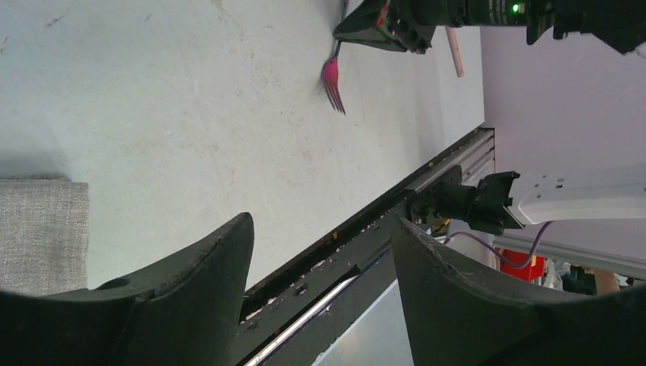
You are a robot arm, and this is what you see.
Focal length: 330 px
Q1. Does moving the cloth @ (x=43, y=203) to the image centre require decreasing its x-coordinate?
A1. no

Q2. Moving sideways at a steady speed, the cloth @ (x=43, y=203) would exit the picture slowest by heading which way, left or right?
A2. right

